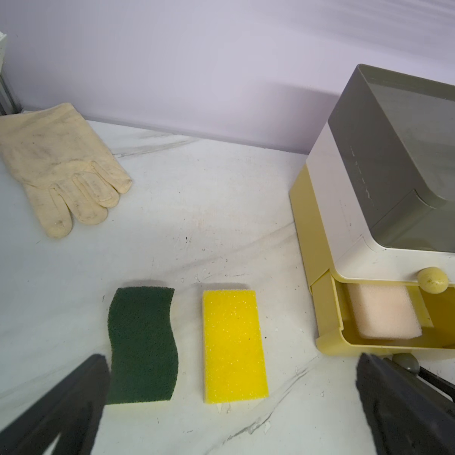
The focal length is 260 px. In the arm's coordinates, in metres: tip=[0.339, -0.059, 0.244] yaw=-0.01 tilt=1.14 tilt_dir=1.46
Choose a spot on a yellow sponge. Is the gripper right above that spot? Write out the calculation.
Yellow sponge: at (234, 346)
Going straight down, the gripper lands at: (190, 412)
Gap right in the picture ≈ 0.043 m
Gap up in the picture ≈ 0.058 m
Picture right, in the arm's axes = (cos(yaw), sin(yaw)) = (cos(-0.01), sin(-0.01)) = (1.000, -0.010)
Picture up, in the arm's axes = (-sin(yaw), cos(yaw)) = (0.010, 1.000)
Move = gap right × picture right + gap up × picture up = 0.043 × (1.000, -0.010) + 0.058 × (0.010, 1.000) = (0.044, 0.058) m
Target = tip + move = (0.339, -0.059) + (0.044, 0.058) = (0.383, -0.001) m
Distance to move = √(0.044² + 0.058²) = 0.073 m
Lined up (within 0.02 m)? 0.073 ≥ 0.02, so no
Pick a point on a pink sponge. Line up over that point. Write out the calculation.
Pink sponge: at (383, 311)
Going straight down, the gripper lands at: (190, 412)
Gap right in the picture ≈ 0.219 m
Gap up in the picture ≈ 0.093 m
Picture right, in the arm's axes = (cos(yaw), sin(yaw)) = (cos(-0.01), sin(-0.01)) = (1.000, -0.010)
Picture up, in the arm's axes = (-sin(yaw), cos(yaw)) = (0.010, 1.000)
Move = gap right × picture right + gap up × picture up = 0.219 × (1.000, -0.010) + 0.093 × (0.010, 1.000) = (0.220, 0.091) m
Target = tip + move = (0.339, -0.059) + (0.220, 0.091) = (0.559, 0.032) m
Distance to move = √(0.220² + 0.091²) = 0.238 m
Lined up to begin with (within 0.02 m)? 0.238 ≥ 0.02, so no
